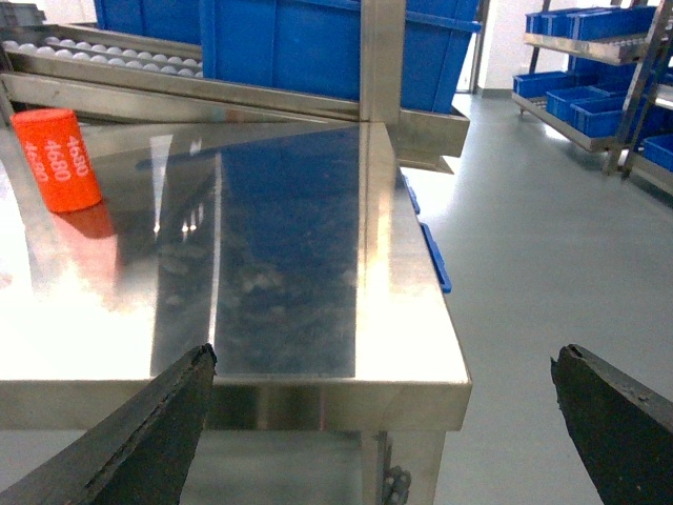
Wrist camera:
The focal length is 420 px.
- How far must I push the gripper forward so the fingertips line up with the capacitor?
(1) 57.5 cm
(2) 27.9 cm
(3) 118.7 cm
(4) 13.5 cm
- 2
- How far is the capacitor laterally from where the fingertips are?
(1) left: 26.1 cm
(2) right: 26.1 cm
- 1
